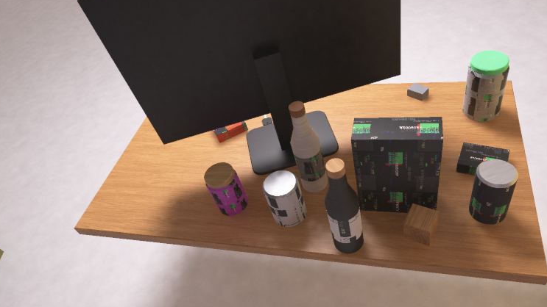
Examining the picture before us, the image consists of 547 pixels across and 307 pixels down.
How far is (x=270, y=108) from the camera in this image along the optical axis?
92.6 centimetres

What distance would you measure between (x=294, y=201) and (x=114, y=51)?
0.456 meters

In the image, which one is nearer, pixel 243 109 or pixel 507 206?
pixel 507 206

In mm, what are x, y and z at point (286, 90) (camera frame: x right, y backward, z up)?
(28, -900, 138)

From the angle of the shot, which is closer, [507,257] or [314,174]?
[507,257]

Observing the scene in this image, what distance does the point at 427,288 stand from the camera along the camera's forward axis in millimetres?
1312

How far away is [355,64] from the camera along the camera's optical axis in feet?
3.008

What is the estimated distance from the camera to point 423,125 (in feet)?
2.279

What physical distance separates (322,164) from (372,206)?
13.7 cm

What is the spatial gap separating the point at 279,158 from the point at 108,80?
2.110 meters

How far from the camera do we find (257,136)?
1080mm

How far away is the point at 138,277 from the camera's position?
5.253 feet

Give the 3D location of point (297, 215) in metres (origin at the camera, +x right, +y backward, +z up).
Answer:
(0.049, -0.846, -0.130)

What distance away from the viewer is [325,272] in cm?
143.4

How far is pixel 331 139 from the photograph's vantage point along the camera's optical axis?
101.1cm

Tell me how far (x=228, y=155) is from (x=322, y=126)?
0.256m
